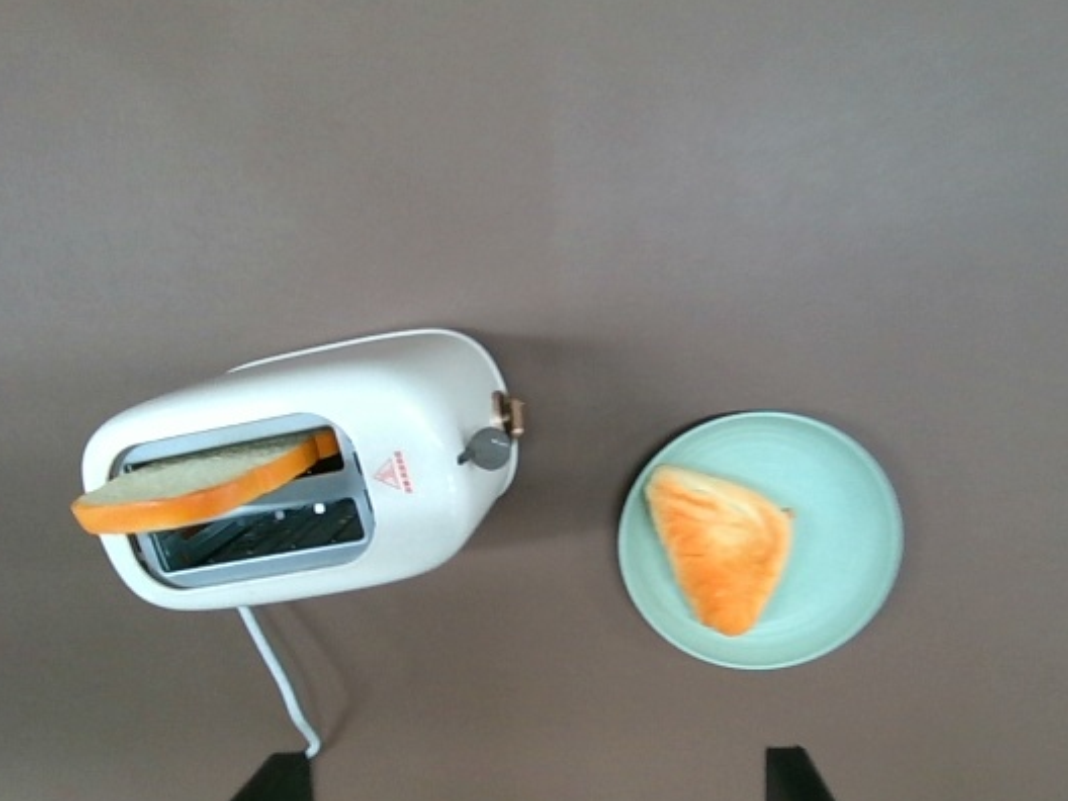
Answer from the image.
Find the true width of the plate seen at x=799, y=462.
20.5cm.

